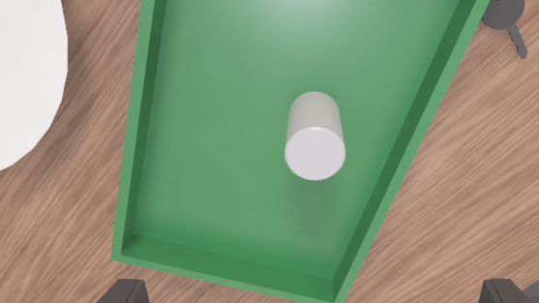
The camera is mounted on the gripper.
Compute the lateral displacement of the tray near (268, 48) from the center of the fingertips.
left 26 mm
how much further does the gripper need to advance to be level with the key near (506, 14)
~171 mm
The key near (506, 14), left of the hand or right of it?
right
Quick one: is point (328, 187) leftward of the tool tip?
no
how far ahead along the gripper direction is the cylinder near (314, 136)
~117 mm
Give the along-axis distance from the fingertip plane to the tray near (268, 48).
~171 mm
